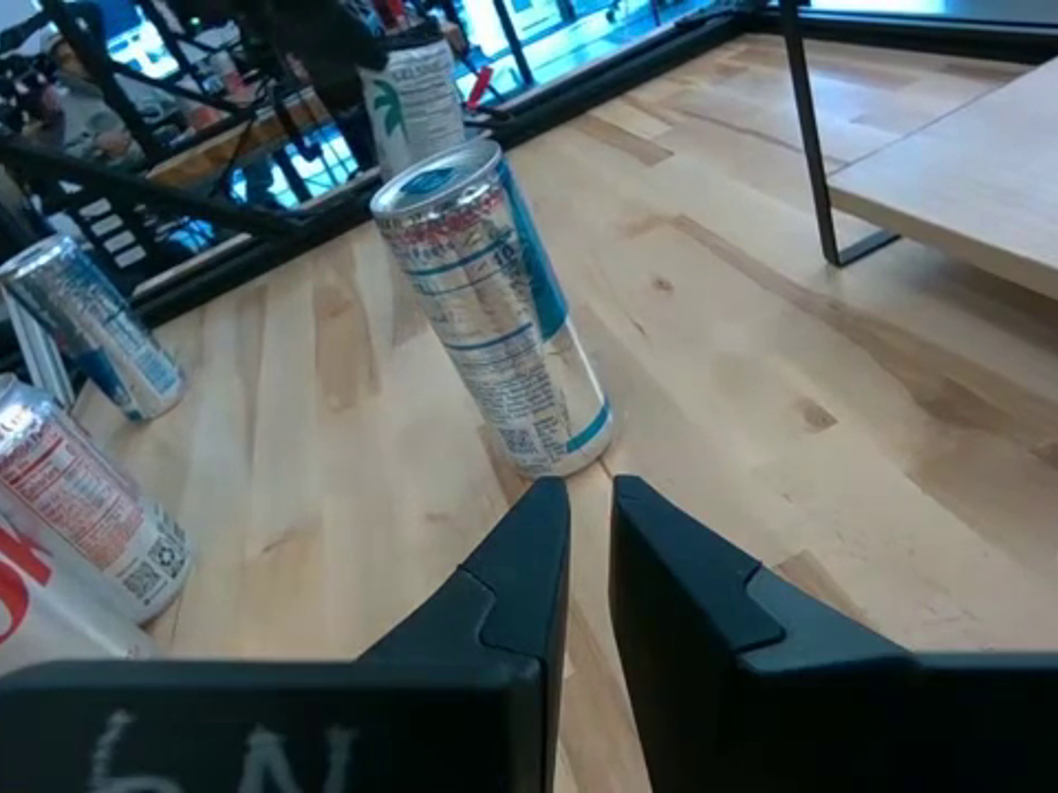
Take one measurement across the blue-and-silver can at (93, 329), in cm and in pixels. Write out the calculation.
Actual span ~ 5.5 cm
Endpoints: (66, 355), (126, 299)
Span in pixels = sqrt((126 - 66)**2 + (355 - 299)**2) = 82 px
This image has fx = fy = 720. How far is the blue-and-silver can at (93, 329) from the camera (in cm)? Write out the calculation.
Depth = focal length * actual span / span in pixels = 720 * 5.5 / 82 = 48.3 cm
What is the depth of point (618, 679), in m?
0.212
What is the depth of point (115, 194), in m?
0.722
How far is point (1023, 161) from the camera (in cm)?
28.2
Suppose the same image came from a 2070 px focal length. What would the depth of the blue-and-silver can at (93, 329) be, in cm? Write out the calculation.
Depth = focal length * actual span / span in pixels = 2070 * 5.5 / 82 = 138.8 cm
